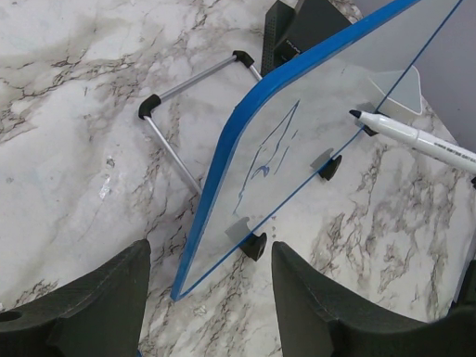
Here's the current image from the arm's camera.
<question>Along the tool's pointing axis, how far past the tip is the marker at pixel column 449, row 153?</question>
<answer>Around 2.0 inches to go.</answer>
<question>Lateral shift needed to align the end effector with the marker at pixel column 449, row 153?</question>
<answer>Approximately 4.6 inches right.</answer>
